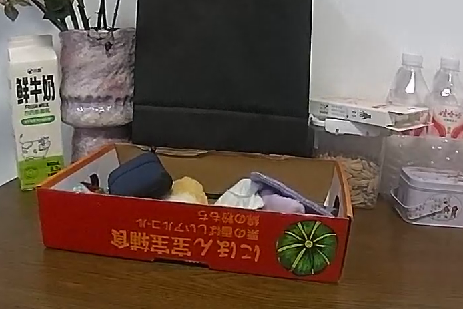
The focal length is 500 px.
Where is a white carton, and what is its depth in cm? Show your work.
Pixel: (34, 61)
Opposite edges: (12, 114), (60, 110)
Span in pixels = √((60 − 12)² + (114 − 110)²) = 48 px
True span ≈ 7.4 cm
Distance = focal length × true span ÷ span in pixels = 500 × 7.4 ÷ 48 = 77.1 cm
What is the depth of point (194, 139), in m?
0.713
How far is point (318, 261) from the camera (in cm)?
47.3
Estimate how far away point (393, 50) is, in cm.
69.6
